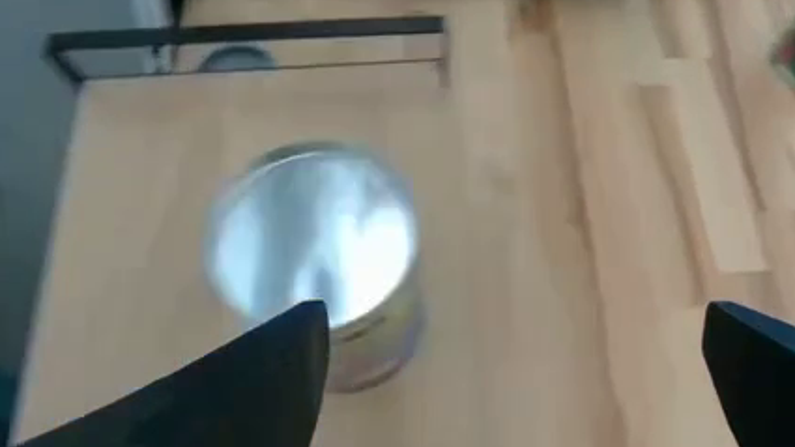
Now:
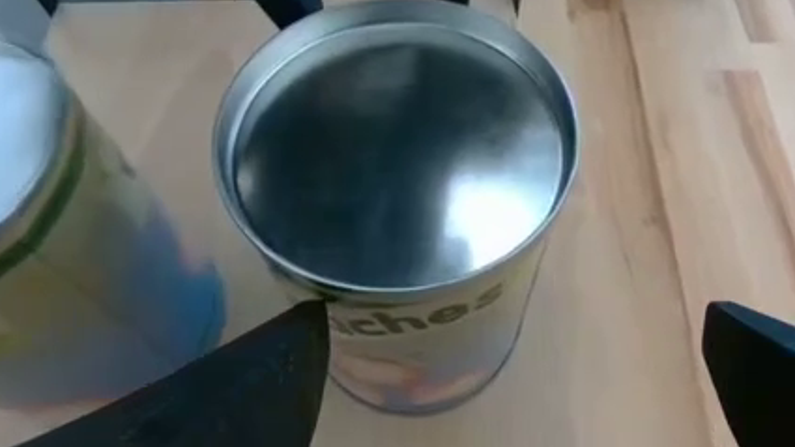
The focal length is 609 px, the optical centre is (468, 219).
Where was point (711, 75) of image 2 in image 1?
[630, 90]
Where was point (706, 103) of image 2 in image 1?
[623, 116]
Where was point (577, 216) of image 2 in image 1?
[510, 215]
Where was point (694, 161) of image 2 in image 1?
[611, 168]
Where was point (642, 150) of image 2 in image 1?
[567, 160]
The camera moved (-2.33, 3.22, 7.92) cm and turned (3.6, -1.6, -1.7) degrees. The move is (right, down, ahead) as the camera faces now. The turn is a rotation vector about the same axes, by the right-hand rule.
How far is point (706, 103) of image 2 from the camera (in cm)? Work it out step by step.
Match in image 1: (623, 116)
Lens distortion: small
With the camera's turn undone = (623, 116) rotated by (-3.6, 1.6, 1.7) degrees = (642, 159)
Parallax in x = 642 - 706 = -64 px
Pixels from centre = 642 - 468 = 174 px
Depth = (focal length * move right - pixels from centre * move ahead) / parallax = (609 * (-2.33) - 174 * 7.92) / (-64) = (-1418.97 - 1378.08) / (-64) = -2797.05 / (-64) = 43.7 cm
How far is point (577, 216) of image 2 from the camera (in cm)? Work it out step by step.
Match in image 1: (510, 215)
Lens distortion: small
With the camera's turn undone = (510, 215) rotated by (-3.6, 1.6, 1.7) degrees = (527, 255)
Parallax in x = 527 - 577 = -50 px
Pixels from centre = 527 - 468 = 59 px
Depth = (focal length * move right - pixels from centre * move ahead) / parallax = (609 * (-2.33) - 59 * 7.92) / (-50) = (-1418.97 - 467.28) / (-50) = -1886.25 / (-50) = 37.7 cm
